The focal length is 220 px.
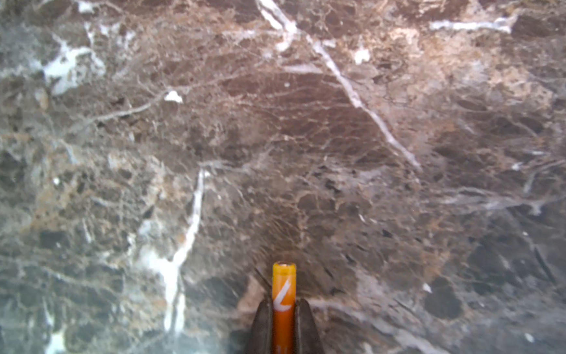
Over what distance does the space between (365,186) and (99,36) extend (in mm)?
163

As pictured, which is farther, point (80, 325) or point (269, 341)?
point (80, 325)

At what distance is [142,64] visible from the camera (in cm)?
12.0

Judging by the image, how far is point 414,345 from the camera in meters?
0.093

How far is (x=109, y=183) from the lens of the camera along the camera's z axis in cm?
10.8

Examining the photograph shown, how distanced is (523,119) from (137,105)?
197 mm

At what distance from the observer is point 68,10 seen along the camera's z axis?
126 mm

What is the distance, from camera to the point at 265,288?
0.098 metres

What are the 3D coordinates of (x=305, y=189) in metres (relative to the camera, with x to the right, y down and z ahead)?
(0.011, 0.006, 0.106)

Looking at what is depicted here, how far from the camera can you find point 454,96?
0.114 metres

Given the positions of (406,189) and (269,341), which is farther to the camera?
(406,189)

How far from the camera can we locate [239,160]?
0.359ft

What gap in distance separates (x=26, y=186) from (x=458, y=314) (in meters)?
0.215

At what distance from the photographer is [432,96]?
4.50 inches

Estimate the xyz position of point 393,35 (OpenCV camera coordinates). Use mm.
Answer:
(59, -71, 121)

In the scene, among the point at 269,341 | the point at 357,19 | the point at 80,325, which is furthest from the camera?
the point at 357,19

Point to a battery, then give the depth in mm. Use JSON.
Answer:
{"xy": [284, 281], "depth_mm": 88}

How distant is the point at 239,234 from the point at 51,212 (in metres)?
0.094
